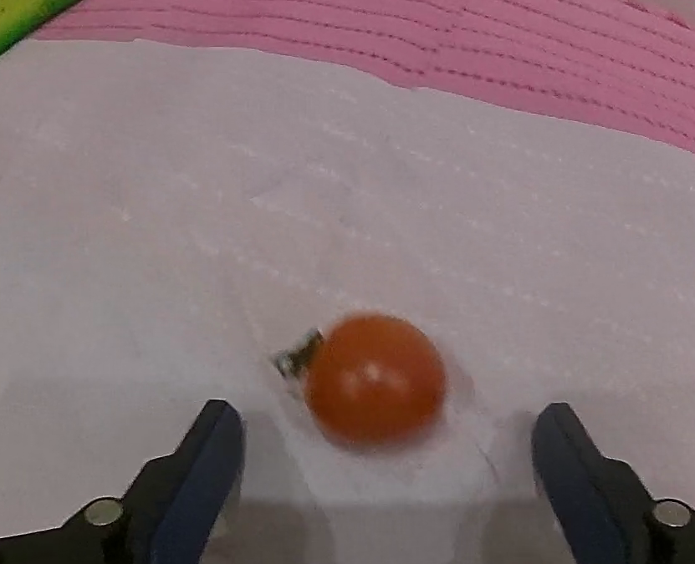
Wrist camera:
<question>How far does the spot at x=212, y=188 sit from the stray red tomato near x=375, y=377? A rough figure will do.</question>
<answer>about 10cm</answer>
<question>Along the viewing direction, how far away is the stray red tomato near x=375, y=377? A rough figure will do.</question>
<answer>about 11cm</answer>
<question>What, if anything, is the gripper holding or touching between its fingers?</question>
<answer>Nothing; the fingers are open</answer>
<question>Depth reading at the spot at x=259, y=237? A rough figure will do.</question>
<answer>about 16cm</answer>
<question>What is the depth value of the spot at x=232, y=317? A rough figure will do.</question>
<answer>about 14cm</answer>
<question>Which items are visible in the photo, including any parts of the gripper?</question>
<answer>Tomato, white sheet, pink stitched material, green-yellow object, two gripper fingers</answer>
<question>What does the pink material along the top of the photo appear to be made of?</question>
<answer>Stitched or quilted fabric</answer>
